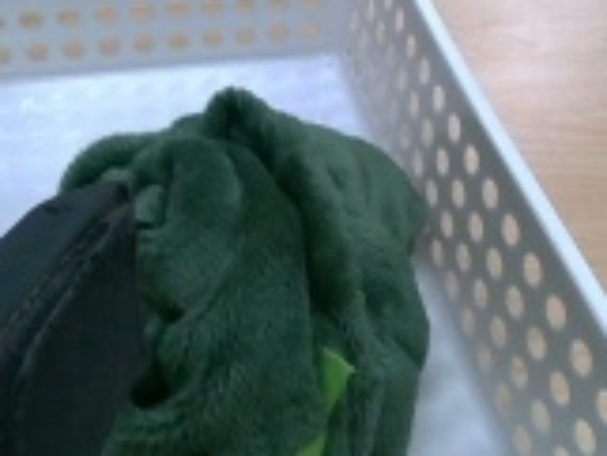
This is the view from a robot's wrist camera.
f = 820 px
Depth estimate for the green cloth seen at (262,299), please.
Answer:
approx. 16.9 cm
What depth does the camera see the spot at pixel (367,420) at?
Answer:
approx. 19.5 cm
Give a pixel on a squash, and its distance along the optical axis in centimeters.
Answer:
This image doesn't seem to have a squash in it.
